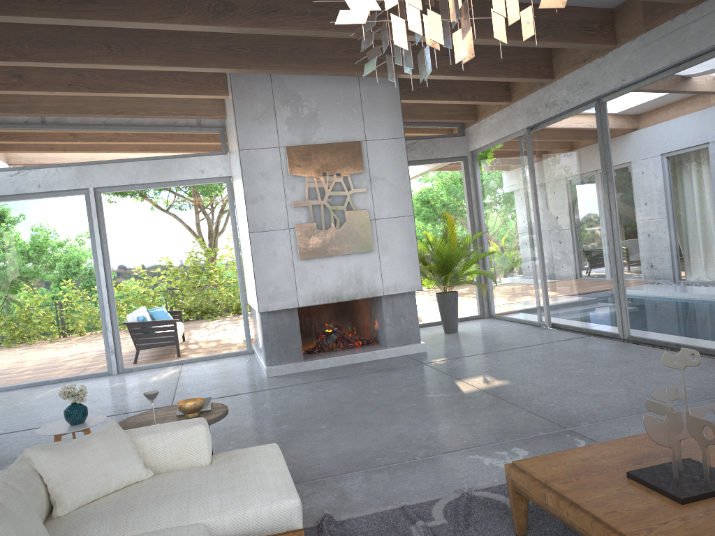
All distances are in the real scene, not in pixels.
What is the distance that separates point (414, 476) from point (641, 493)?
159 centimetres

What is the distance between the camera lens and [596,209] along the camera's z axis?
7256 millimetres

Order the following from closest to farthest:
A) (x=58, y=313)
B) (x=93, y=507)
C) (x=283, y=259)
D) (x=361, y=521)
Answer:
(x=93, y=507)
(x=361, y=521)
(x=283, y=259)
(x=58, y=313)

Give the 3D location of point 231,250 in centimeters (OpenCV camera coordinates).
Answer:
(-189, -26, 930)

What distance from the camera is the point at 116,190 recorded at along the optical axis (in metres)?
8.87

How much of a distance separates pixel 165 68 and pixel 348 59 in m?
1.96

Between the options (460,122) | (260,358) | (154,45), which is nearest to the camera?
(154,45)

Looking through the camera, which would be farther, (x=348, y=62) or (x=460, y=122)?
(x=460, y=122)

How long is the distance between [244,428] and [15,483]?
290cm

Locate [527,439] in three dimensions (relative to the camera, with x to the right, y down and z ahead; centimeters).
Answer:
(112, 113, 409)

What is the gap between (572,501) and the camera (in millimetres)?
2317

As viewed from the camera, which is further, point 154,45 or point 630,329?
point 630,329

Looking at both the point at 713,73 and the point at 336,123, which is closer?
the point at 713,73

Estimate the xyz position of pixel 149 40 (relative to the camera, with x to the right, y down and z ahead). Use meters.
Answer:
(-2.14, -2.35, 6.39)

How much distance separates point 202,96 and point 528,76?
3.96 metres

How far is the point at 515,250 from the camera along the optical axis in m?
9.10

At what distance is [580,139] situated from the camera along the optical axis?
740 centimetres

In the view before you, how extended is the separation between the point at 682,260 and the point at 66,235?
7.79 metres

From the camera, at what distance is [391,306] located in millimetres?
7779

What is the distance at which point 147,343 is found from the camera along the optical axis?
9020 mm

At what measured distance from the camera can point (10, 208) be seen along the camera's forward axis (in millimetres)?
8589

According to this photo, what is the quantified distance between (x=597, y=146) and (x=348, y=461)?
16.2 ft

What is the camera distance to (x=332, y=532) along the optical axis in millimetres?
3027
